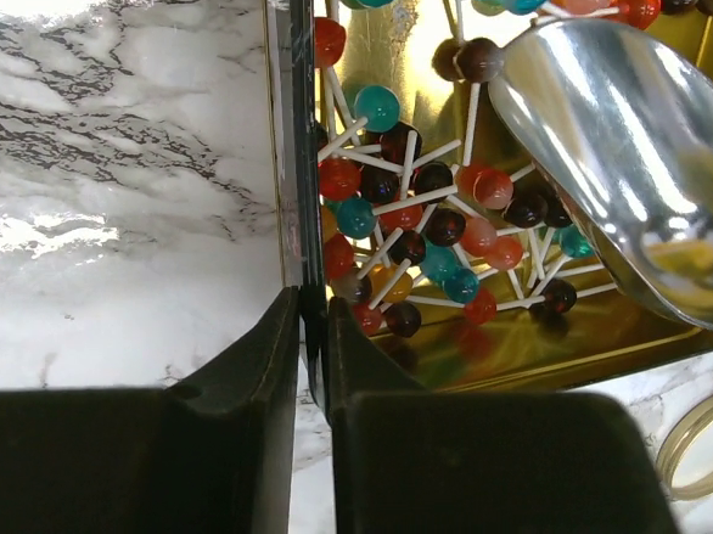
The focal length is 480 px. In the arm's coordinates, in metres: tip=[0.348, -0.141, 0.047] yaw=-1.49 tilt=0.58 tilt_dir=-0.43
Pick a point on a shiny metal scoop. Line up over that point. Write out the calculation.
Shiny metal scoop: pixel (619, 121)
Spot straight below the gripper: (298, 270)
Offset right in the image ~ 0.094 m
Offset up in the image ~ 0.055 m
Image right, in the arm's axes = (cos(yaw), sin(yaw)) = (cos(-1.49), sin(-1.49)) = (0.081, -0.997)
Image up, in the arm's axes = (-sin(yaw), cos(yaw)) = (0.997, 0.081)
Move = offset right * image right + offset up * image up = 0.094 * (0.081, -0.997) + 0.055 * (0.997, 0.081) = (0.062, -0.089) m
Goal = tip + move = (0.348, -0.141) + (0.062, -0.089) = (0.410, -0.230) m
Length of the move = sqrt(0.062**2 + (-0.089)**2) = 0.108 m
Lined up already (within 0.02 m)? 0.108 >= 0.02, so no
